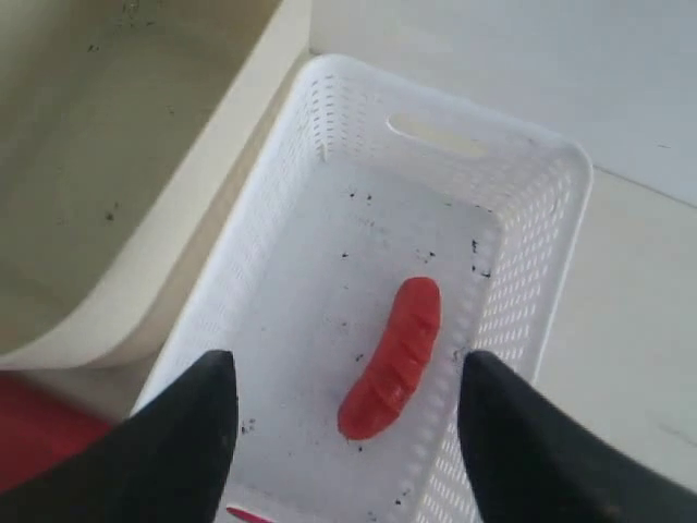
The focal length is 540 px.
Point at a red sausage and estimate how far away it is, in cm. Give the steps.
Position in the image: (381, 392)
Endpoints: (357, 439), (435, 283)
Apparent span = sqrt((435 - 357)**2 + (439 - 283)**2) = 174 px
True span ~ 9.3 cm
Depth = focal length * true span / apparent span = 540 * 9.3 / 174 = 28.9 cm
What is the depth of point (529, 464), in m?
0.082
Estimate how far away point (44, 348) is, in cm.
17.2
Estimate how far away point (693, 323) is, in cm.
32.0
